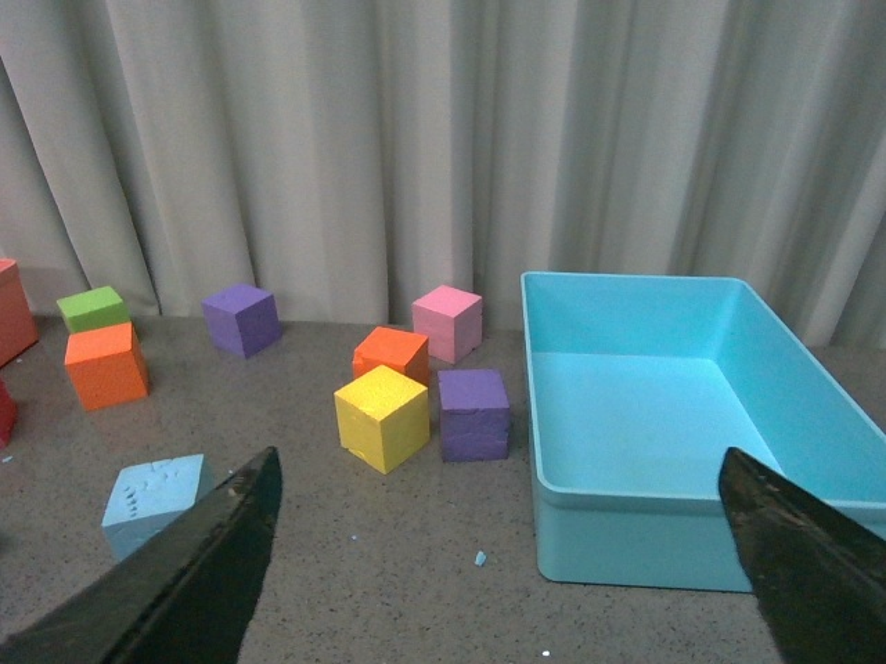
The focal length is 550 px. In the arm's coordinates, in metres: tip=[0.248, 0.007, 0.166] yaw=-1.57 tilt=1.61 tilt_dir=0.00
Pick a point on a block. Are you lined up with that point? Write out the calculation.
Block: at (382, 414)
Going straight down, the gripper lands: below the image
Error right in the image ≈ -0.065 m
Error up in the image ≈ 0.297 m
Image right, in the arm's axes = (cos(yaw), sin(yaw)) = (cos(-1.57), sin(-1.57)) = (0.001, -1.000)
Image up, in the arm's axes = (-sin(yaw), cos(yaw)) = (1.000, 0.001)
Move = error right · image right + error up · image up = -0.065 · (0.001, -1.000) + 0.297 · (1.000, 0.001) = (0.297, 0.065) m
Target = tip + move = (0.248, 0.007) + (0.297, 0.065) = (0.545, 0.072) m
Distance to move = √(0.297² + 0.065²) = 0.304 m
Lined up (within 0.02 m)? 0.304 ≥ 0.02, so no
